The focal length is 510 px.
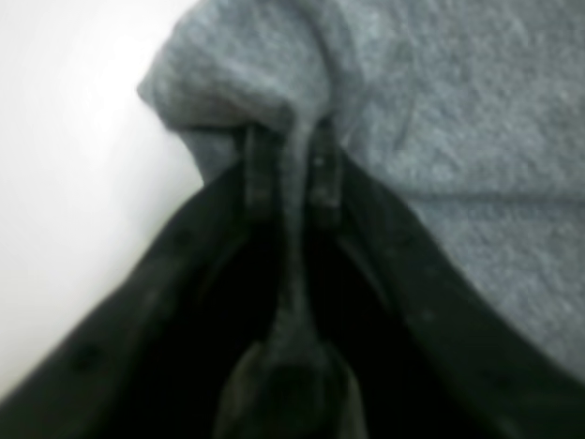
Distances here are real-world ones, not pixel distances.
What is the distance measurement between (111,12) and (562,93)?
4.50 inches

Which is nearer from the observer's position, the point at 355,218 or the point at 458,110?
the point at 355,218

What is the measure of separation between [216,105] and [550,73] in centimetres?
8.9

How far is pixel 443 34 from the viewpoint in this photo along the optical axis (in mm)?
123

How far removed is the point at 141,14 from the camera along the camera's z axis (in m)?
0.115

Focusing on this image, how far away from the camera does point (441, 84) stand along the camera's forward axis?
125mm

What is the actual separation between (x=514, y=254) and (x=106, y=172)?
10.4cm

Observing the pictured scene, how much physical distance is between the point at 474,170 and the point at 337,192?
0.167 feet

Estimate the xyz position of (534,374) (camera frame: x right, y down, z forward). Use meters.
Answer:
(0.028, 0.018, 0.059)

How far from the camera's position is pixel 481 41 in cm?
12.6

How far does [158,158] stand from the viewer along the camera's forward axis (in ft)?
0.395

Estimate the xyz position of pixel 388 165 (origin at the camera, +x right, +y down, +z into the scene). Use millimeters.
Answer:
(23, -13, 123)

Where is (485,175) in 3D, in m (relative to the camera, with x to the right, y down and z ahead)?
(0.048, -0.011, 0.126)

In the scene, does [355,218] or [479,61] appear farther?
[479,61]

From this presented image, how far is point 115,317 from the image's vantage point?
0.232 feet

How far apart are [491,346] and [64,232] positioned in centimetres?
9.7

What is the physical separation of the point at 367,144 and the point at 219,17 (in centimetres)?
4.4

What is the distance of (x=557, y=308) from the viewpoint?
13.5 cm

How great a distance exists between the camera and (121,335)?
0.223ft

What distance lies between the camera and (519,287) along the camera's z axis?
0.436 feet
